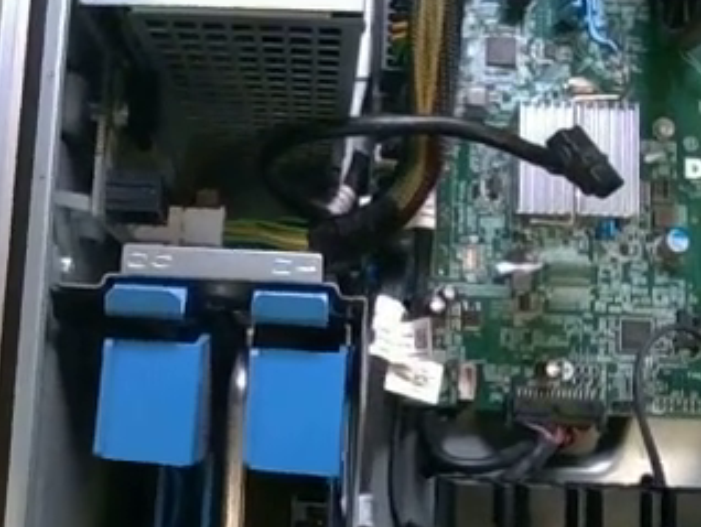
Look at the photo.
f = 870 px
Is pixel (494,256) located more distant from the camera compared to pixel (305,296)? Write 1 for yes and 0 for no. -> 1
Find the depth of the disk seen at (294,411). -> 18.4 centimeters
What's the depth to pixel (20,234)? -> 17.4 centimeters
closer one? pixel (67,76) / pixel (541,325) -> Pixel (67,76)
What's the distance to pixel (464,331) from the camera position? -> 32.6 centimeters
Straight-line distance, pixel (179,100) to the disk seen at (294,411)? -> 10.4 centimeters
What's the z-distance of pixel (179,100) from the camera? -> 24.3 centimeters
